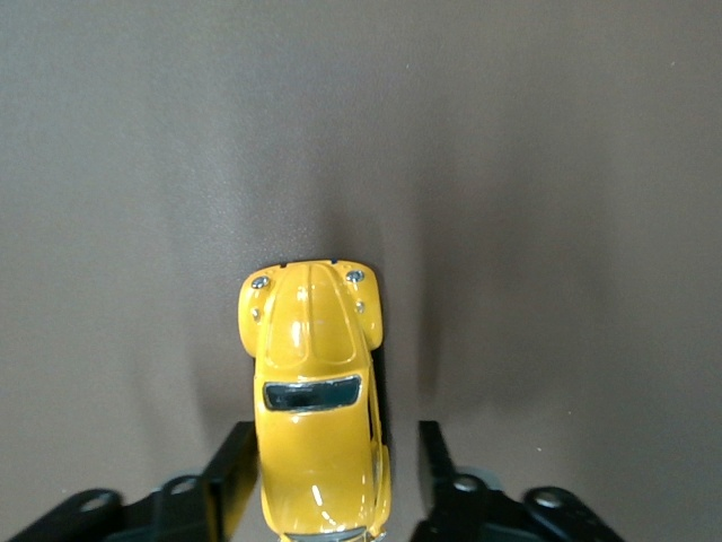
Check which of the car at (310, 373) and point (511, 132) is farther from the camera. Format: JSON Answer: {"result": "point (511, 132)"}
How far is the car at (310, 373) to point (235, 286), in cm? Format: JSON Answer: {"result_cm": 5}
At what distance from the camera does point (244, 150) appear, in cm? Format: JSON Answer: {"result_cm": 15}
I'd like the distance from the camera to point (218, 264). Use cm. Format: JSON Answer: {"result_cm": 15}
What's the depth of point (88, 210) in this frame, in cm? Format: JSON Answer: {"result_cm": 15}
How far away does point (681, 117) sit from the point where this was shot, in cm? Format: JSON Answer: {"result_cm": 15}
Give me the depth of point (235, 286). Use cm. Format: JSON Answer: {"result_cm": 15}
distance point (88, 210) and point (511, 132)
Use cm. Format: JSON Answer: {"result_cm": 15}
